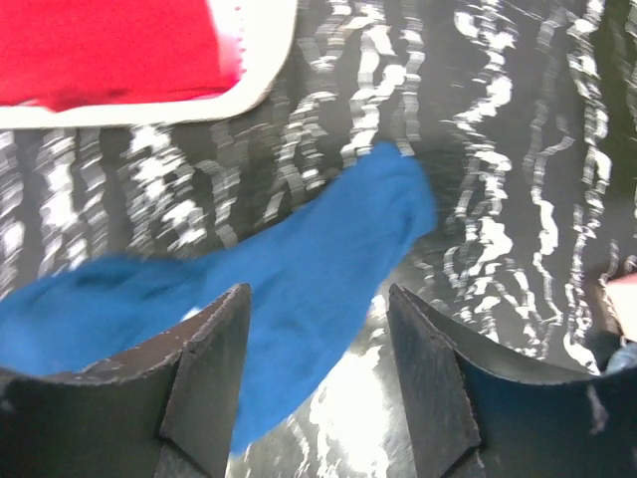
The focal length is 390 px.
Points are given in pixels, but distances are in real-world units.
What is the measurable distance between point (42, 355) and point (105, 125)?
0.231 metres

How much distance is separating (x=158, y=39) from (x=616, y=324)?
0.514m

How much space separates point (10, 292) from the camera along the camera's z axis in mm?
404

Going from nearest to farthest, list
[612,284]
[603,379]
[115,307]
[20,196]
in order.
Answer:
[603,379] < [115,307] < [612,284] < [20,196]

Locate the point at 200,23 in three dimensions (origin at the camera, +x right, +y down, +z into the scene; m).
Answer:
(-0.110, -0.198, 0.349)

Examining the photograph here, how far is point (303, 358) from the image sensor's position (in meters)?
0.372

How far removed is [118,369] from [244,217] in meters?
0.331

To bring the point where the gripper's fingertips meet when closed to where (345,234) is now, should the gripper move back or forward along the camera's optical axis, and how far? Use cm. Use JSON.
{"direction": "forward", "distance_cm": 21.9}

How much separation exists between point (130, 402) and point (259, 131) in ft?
1.212

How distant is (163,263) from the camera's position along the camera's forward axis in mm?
378

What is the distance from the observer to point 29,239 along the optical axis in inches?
15.91

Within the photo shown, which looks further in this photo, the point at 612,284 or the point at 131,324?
the point at 612,284

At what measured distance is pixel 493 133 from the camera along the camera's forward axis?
0.389 meters

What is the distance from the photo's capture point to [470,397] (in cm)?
6.8

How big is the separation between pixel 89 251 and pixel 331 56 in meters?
0.321

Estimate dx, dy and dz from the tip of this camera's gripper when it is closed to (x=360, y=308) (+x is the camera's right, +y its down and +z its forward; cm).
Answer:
(3.8, 4.2, 22.2)

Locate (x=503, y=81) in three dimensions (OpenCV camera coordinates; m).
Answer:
(0.182, -0.163, 0.389)

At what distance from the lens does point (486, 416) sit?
6.1 centimetres

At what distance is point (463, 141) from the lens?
39.0 cm

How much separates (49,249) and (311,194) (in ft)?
0.918

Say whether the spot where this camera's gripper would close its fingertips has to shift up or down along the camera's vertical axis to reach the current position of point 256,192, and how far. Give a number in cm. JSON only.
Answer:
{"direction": "up", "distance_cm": 7.1}

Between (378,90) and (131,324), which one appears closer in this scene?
(131,324)

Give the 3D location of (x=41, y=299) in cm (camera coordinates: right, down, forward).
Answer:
(-25.8, 5.1, 35.3)

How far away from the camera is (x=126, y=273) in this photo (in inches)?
14.34

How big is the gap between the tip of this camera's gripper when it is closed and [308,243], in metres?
0.226

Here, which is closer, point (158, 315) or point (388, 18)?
point (158, 315)

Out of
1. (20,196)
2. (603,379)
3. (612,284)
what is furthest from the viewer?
(20,196)
